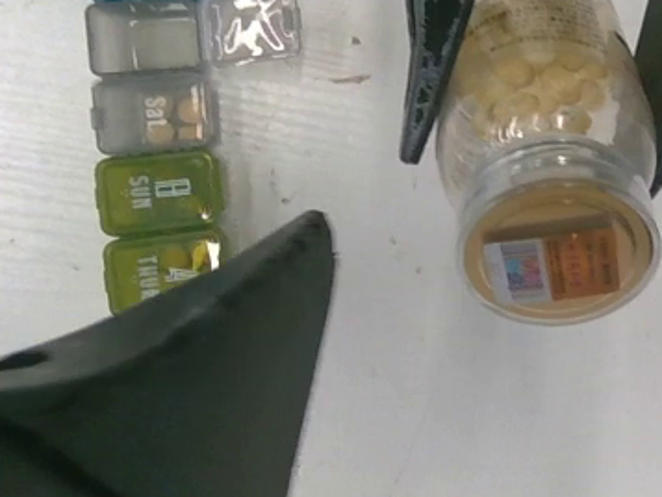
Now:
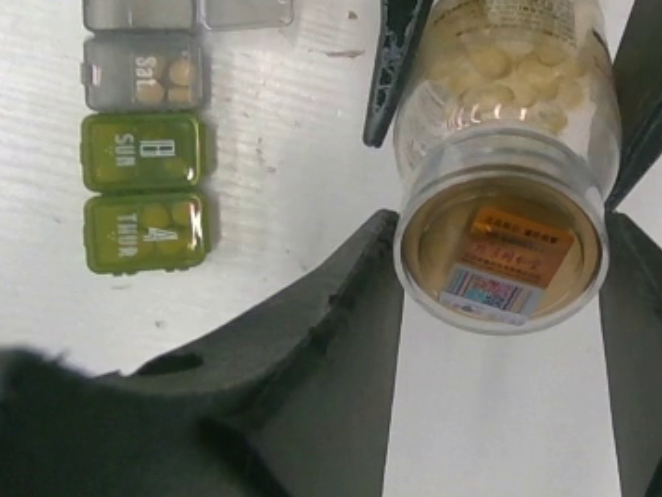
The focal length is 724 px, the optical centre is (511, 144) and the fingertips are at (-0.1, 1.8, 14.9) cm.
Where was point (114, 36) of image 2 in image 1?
[121, 78]
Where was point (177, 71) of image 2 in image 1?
[185, 109]
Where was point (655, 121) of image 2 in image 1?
out of view
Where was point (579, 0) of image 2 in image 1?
[598, 5]
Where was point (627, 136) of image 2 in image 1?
[661, 133]
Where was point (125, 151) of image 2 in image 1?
[140, 193]
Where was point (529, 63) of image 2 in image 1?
[552, 70]
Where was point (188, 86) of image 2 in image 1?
[197, 123]
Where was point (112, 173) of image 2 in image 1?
[128, 216]
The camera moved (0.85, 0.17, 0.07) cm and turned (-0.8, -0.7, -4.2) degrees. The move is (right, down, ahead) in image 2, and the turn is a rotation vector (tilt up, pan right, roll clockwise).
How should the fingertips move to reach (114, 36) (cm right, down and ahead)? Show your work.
In image 1: (121, 78)
Lens distortion: small
With the camera's turn undone = (121, 78) rotated by (0.8, 0.7, 4.2) degrees = (138, 40)
Parallax in x = 138 - 114 = 24 px
Pixels from centre = 138 - 511 = -373 px
Depth = (focal length * move right - pixels from centre * move ahead) / parallax = (724 * 0.85 - (-373) * 0.07) / 24 = (615.4 - (-26.11)) / 24 = 641.51 / 24 = 26.7 cm
Right of the camera ≈ -14.8 cm
Down from the camera ≈ -4.0 cm
From the fingertips = (right, down, depth) - fingertips = (-14.8, -4.0, 26.7) - (-0.1, 1.8, 14.9) = (-14.7, -5.8, 11.8) cm
If I closed now, would that point be between the fingertips? no
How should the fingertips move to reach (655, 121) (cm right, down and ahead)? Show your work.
In image 1: out of view, so can't triangulate
Depth by eye ≈ 15.8 cm
Right of the camera = (x - centre x) * depth / focal length = (655 - 511) * 15.8 / 724 = 3.1 cm
Down from the camera = (y - centre y) * depth / focal length = (121 - 144) * 15.8 / 724 = -0.5 cm
From the fingertips = (right, down, depth) - fingertips = (3.1, -0.5, 15.8) - (-0.1, 1.8, 14.9) = (3.2, -2.3, 0.9) cm
If I closed now, would that point be between the fingertips? no
